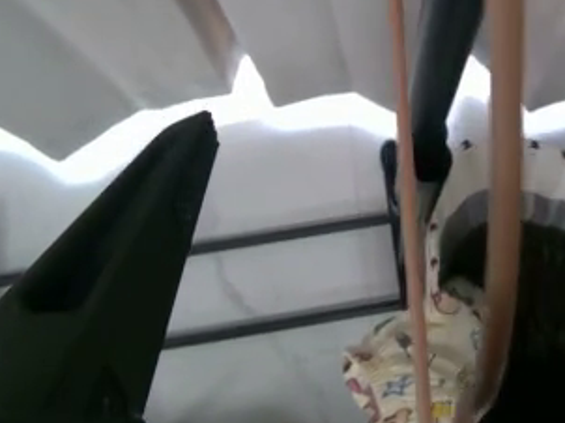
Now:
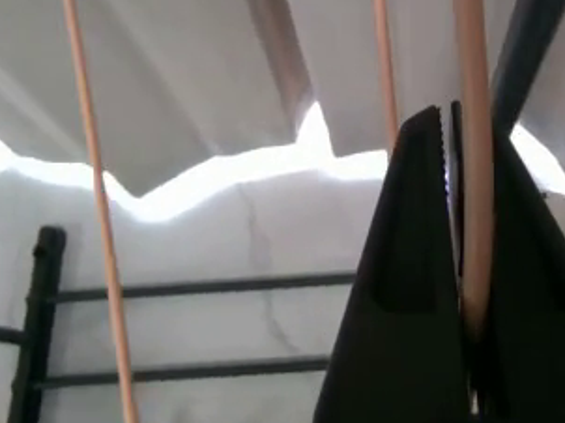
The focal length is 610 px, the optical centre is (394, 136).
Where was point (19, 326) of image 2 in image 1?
out of view
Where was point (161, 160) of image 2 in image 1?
[81, 123]
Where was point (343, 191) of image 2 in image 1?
[289, 143]
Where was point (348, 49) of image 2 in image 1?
out of view
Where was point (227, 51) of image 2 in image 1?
out of view
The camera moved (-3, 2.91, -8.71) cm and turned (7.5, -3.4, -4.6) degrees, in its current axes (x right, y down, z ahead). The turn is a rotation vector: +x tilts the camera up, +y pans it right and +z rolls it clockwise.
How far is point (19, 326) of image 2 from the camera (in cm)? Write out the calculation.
In image 1: out of view, so can't triangulate
Estimated depth ≈ 108.4 cm
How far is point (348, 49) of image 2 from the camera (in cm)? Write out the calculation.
In image 1: out of view, so can't triangulate
Estimated depth ≈ 82.8 cm
